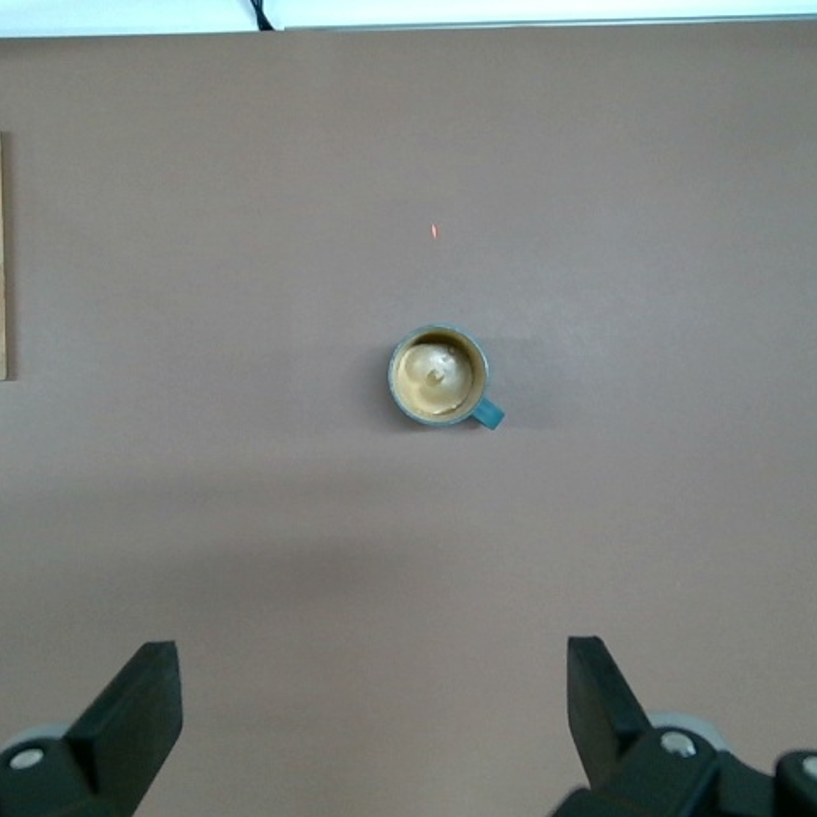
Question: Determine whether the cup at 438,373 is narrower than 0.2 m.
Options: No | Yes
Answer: Yes

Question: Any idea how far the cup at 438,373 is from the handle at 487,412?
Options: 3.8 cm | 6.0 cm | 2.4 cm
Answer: 6.0 cm

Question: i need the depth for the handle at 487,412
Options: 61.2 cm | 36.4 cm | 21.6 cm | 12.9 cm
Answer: 61.2 cm

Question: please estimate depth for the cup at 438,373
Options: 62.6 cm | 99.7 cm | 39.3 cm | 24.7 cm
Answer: 62.6 cm

